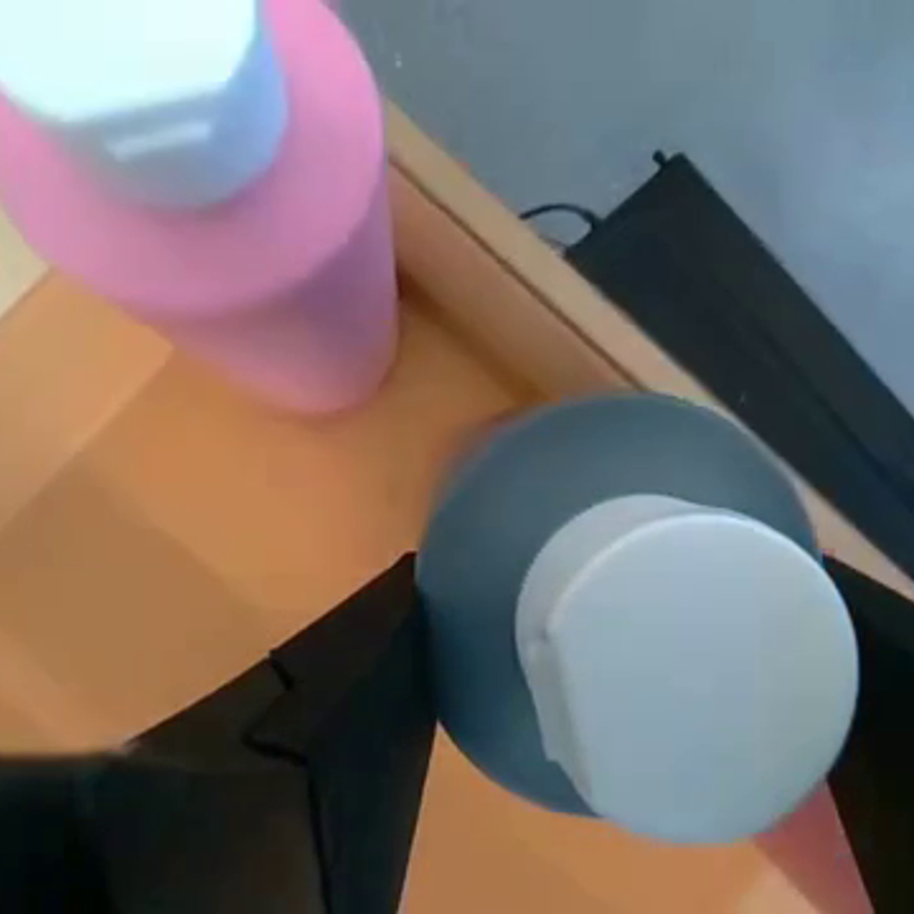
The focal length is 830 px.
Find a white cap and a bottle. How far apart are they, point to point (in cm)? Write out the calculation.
White cap: pixel (684, 620), depth ≈ 6.6 cm
Bottle: pixel (181, 130), depth ≈ 8.7 cm
Gap across the image ≈ 6.9 cm
Depth gap = 8.7 − 6.6 = 2.1 cm
Straight-line distance = √(gap across the image² + depth gap²) = √(6.9² + 2.1²) = 7.2 cm
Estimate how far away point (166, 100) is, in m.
0.084
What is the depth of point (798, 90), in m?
1.192
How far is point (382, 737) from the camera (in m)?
0.076
